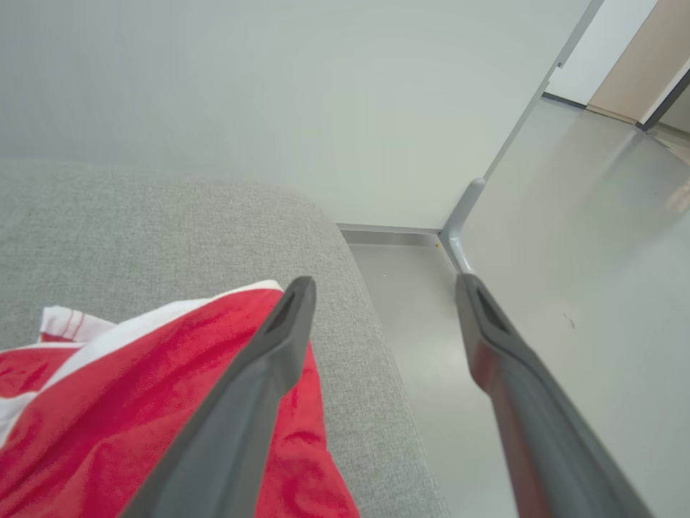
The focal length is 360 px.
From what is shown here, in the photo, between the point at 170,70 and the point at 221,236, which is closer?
the point at 221,236

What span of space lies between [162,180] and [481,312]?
0.299m

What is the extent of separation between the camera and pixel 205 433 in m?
0.063

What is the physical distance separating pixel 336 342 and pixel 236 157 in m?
0.495

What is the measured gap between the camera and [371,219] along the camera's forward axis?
0.841 metres

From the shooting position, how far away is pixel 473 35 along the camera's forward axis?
581mm

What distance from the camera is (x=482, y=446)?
560 millimetres

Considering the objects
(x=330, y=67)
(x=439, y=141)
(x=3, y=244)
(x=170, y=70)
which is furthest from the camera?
(x=439, y=141)

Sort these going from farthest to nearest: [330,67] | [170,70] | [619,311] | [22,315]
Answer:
1. [619,311]
2. [330,67]
3. [170,70]
4. [22,315]

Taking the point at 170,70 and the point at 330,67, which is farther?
the point at 330,67

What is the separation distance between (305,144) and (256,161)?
9.2 centimetres

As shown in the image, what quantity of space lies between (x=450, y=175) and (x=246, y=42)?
49.8 cm

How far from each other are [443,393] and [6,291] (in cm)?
60.0

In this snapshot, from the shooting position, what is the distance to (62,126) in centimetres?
53.2

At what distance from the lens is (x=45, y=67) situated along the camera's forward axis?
474 millimetres

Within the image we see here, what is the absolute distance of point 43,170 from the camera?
0.905 ft

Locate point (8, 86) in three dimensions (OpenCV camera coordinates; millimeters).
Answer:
(-446, -228, 477)

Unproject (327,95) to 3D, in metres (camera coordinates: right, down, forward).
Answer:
(-0.029, -0.276, 0.599)

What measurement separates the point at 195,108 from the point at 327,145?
0.226 metres

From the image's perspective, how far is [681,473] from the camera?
26.03 inches

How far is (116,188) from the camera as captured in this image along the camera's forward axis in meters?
0.283

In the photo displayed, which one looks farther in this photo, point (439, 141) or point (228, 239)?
point (439, 141)

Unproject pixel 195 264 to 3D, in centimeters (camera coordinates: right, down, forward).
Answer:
(-10.3, 0.4, 25.2)
